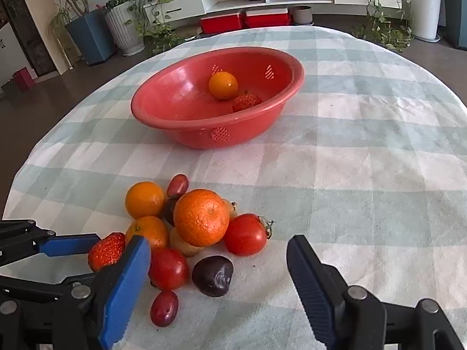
Operator: If the strawberry at x=107, y=251 were moved slightly rightward in the frame, would it get farther from the orange at x=202, y=214 in the image?
Robot: no
Operator: To put a marker next to the strawberry at x=107, y=251 on the side nearest the orange at x=202, y=214, should it go on the left or right of the strawberry at x=107, y=251 in the photo?
Robot: right
